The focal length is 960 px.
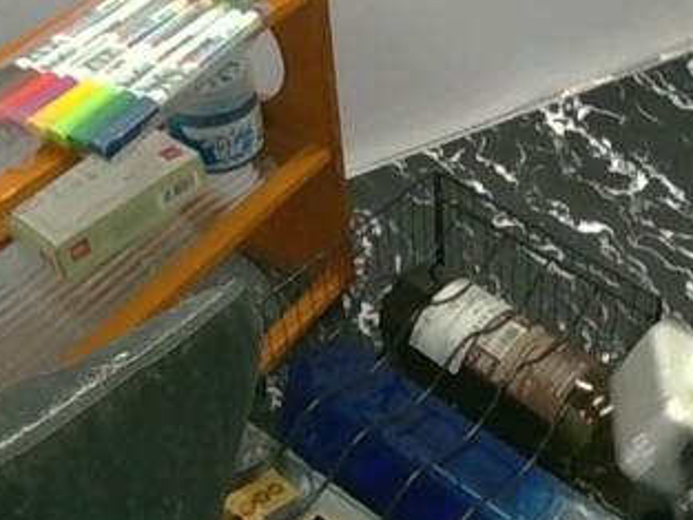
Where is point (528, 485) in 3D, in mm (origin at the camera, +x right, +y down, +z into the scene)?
(114, 141, 598)

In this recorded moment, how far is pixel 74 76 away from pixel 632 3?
26.10 inches

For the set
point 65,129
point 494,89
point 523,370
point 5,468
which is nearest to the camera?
point 5,468

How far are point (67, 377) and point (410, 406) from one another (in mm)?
549

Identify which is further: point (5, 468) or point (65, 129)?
point (65, 129)

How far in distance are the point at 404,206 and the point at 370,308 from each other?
0.13 m

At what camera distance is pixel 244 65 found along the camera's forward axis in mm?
673

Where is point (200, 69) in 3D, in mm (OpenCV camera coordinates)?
(-75, -102, 529)

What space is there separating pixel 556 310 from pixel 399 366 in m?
0.15

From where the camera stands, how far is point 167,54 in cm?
54.0

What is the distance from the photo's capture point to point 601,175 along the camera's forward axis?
90.1 cm

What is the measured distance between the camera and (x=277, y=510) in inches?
23.52

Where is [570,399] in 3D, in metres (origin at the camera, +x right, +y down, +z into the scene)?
(0.150, 0.094, 0.634)

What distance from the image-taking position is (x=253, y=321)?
15.4 cm

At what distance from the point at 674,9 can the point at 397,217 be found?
423 millimetres

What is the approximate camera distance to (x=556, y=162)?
0.92 m

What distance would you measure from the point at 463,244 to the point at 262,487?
0.32m

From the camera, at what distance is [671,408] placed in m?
0.23

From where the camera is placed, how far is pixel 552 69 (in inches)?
38.92

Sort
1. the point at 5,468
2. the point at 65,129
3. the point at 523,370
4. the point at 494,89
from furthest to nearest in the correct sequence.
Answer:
the point at 494,89, the point at 523,370, the point at 65,129, the point at 5,468

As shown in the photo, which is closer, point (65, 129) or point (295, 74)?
point (65, 129)

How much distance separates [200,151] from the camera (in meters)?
0.68
